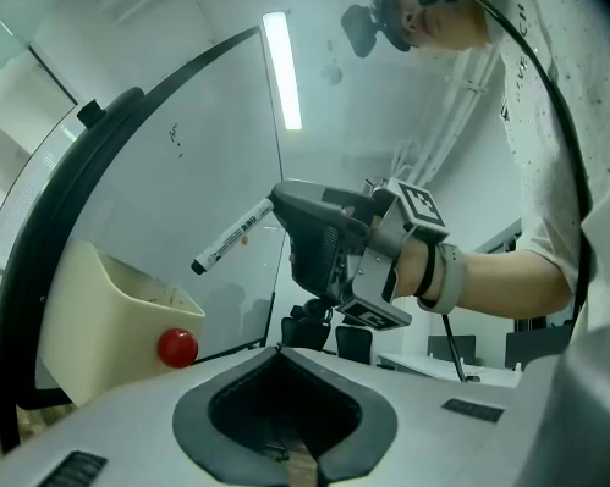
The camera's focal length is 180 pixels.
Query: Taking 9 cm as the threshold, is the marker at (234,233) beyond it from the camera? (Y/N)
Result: Y
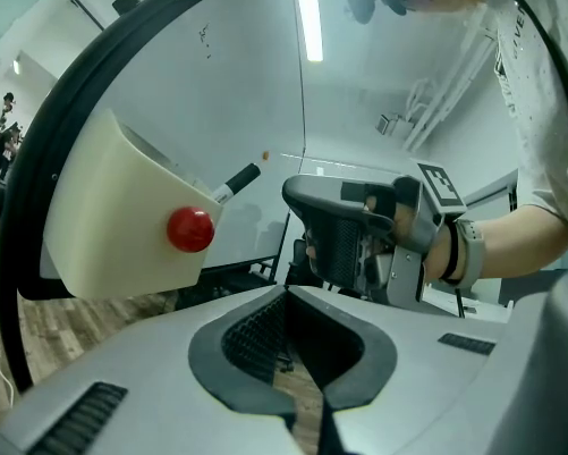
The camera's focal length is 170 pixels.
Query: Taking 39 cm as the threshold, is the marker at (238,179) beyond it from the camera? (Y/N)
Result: N
